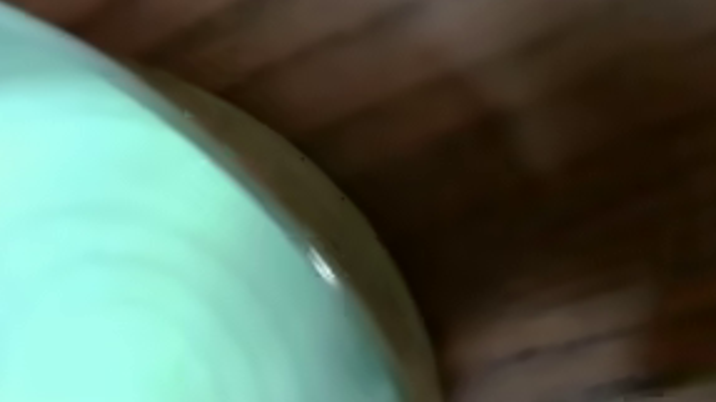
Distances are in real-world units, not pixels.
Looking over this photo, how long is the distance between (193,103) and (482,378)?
5.5 centimetres

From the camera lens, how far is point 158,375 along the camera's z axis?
0.410 feet

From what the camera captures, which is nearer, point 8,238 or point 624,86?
point 624,86

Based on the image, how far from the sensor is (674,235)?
10.5 centimetres

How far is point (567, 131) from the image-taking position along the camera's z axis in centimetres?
10.6

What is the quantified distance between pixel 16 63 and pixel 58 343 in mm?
41

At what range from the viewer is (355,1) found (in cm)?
11.1

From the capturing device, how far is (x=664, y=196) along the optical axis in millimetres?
104

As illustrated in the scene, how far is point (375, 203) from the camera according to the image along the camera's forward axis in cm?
11.5

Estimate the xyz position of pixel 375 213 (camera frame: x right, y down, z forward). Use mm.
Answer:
(3, 2, 116)

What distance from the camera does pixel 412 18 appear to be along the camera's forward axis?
0.358ft

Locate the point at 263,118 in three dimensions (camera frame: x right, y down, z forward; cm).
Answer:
(-1.2, -1.1, 11.7)

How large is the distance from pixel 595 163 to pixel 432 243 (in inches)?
0.99

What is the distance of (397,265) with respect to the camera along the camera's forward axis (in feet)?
0.38

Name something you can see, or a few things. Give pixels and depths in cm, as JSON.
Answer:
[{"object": "teal bowl", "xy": [33, 340], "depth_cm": 13.0}]

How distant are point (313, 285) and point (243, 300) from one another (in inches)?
0.42
